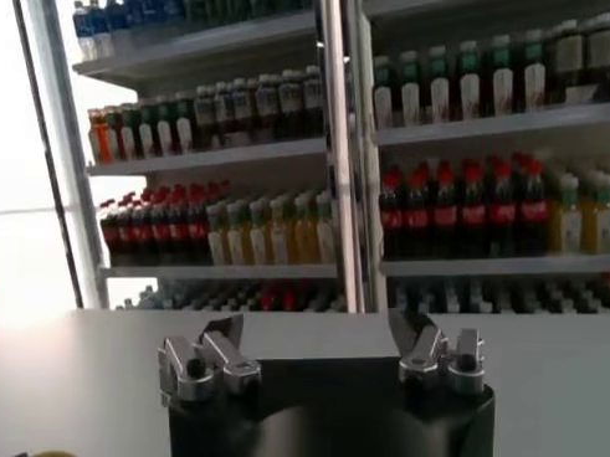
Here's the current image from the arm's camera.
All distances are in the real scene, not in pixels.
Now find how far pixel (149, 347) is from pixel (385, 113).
0.819 metres
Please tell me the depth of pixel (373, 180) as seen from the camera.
1.122 metres
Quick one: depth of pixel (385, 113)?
1.105 metres
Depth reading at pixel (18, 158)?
2.361 metres
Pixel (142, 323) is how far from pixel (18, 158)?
2.199 metres
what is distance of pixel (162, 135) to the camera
1.331 metres
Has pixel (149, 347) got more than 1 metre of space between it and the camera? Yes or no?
no
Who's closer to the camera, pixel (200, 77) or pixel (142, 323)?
pixel (142, 323)
